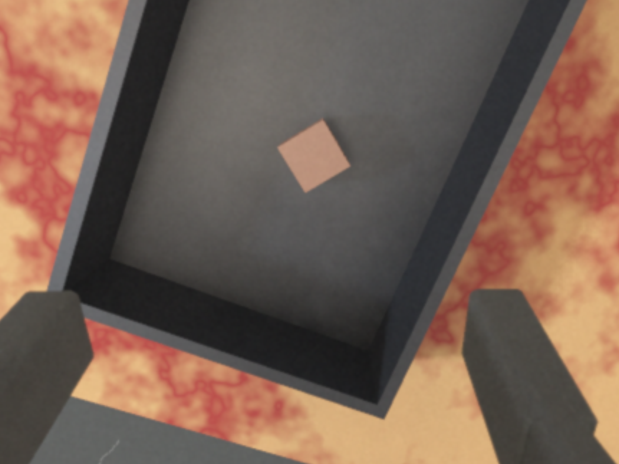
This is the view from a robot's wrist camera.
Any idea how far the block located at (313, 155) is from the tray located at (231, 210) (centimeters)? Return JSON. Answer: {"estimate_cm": 4.8}
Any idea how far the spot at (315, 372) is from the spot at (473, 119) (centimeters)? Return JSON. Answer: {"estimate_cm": 12.0}
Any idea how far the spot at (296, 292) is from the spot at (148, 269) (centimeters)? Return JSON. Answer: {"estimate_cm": 6.5}
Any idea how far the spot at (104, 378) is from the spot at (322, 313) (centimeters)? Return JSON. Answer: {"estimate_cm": 10.7}
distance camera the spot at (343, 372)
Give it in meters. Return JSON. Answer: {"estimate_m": 0.211}
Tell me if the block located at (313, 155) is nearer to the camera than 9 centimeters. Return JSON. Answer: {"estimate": false}
